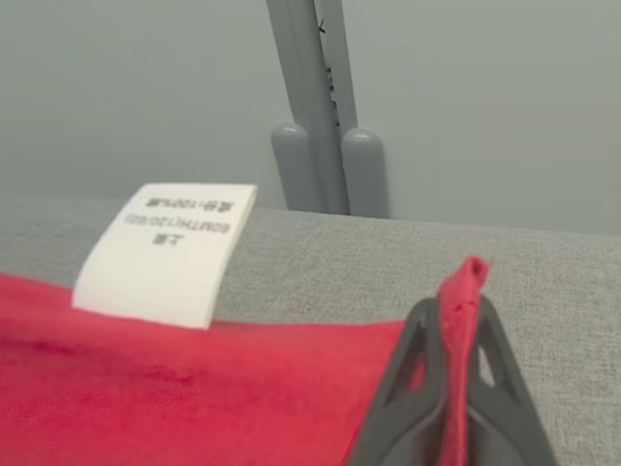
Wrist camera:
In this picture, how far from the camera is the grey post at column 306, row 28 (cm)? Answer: 52.9 cm.
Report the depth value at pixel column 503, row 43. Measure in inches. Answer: 18.4 in.
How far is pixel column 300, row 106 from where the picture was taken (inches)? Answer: 22.9 in.
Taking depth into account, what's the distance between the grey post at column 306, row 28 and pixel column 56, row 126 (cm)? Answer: 31.6 cm.
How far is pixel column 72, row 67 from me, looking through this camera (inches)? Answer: 24.9 in.
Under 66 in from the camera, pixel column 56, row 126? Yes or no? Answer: Yes.
